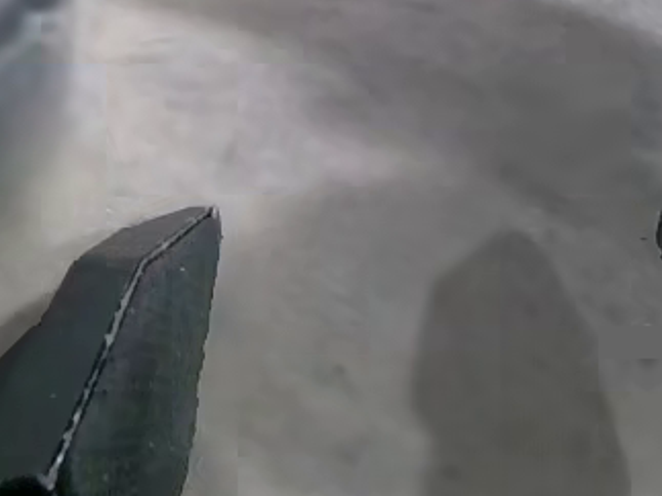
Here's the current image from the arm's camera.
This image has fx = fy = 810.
How far off is pixel x=316, y=287 from whoever took this picture? I need it in centimetres. Answer in JSON.
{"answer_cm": 11.3}

does pixel x=117, y=121 sit further than 20 cm away from the lens
Answer in JSON.
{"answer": false}

Can you estimate how far pixel x=304, y=255 is from pixel x=347, y=359? I need it in centimetres. Answer in JSON.
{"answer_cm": 1.7}

What distance is pixel x=304, y=255 from the camera at? I need it in centimetres. Answer in JSON.
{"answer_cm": 11.6}

depth from camera for pixel x=205, y=445
I need it in centimetres. Answer in JSON.
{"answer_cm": 9.6}

I need to know: is pixel x=347, y=359 nearer the camera than pixel x=160, y=58 is? Answer in JSON.
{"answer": true}

